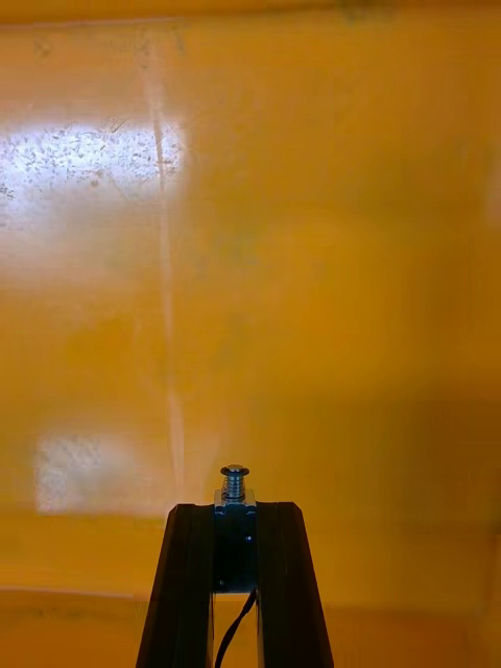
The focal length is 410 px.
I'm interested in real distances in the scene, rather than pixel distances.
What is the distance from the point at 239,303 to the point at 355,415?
72mm

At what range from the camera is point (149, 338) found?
0.590 feet

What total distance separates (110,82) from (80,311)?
0.092 metres

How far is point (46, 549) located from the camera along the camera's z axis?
21.6 cm

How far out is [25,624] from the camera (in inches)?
8.25

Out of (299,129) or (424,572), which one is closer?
(299,129)

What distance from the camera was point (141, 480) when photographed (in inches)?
7.86

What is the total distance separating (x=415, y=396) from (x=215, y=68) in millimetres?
155

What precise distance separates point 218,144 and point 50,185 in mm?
71

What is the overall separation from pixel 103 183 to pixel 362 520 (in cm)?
19.2

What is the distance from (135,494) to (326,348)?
119 mm

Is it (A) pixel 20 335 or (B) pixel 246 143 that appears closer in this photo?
(B) pixel 246 143

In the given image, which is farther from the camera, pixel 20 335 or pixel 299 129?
pixel 20 335

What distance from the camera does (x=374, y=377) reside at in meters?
0.177

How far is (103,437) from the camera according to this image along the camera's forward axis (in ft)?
0.640

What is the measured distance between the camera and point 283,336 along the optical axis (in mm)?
175

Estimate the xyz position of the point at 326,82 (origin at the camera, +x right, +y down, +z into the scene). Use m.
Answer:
(0.031, -0.088, 0.149)

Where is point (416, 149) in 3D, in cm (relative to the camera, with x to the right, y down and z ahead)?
(6.6, -6.5, 15.2)

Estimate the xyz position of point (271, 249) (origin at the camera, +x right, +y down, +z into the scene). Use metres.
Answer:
(0.013, -0.030, 0.166)

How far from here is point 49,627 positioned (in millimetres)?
208

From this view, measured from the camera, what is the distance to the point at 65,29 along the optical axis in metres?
0.151
